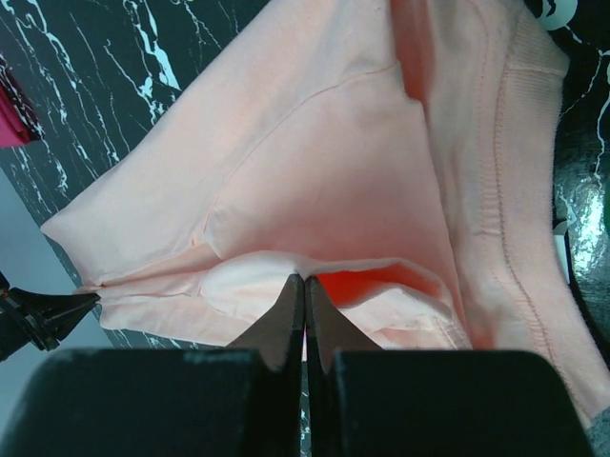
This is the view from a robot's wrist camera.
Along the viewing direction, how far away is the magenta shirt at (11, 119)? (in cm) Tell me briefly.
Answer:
Approximately 43.4 centimeters.
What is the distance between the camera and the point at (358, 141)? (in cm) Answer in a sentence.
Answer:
The depth is 17.9 centimeters.
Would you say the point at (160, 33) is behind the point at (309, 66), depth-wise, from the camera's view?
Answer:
yes
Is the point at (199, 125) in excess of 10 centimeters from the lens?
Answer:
yes
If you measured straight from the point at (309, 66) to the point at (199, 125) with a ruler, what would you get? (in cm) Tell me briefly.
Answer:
Around 10.1 centimeters, point to point.
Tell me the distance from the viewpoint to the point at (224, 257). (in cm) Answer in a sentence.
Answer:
The point at (224, 257) sits about 30.1 centimeters away.
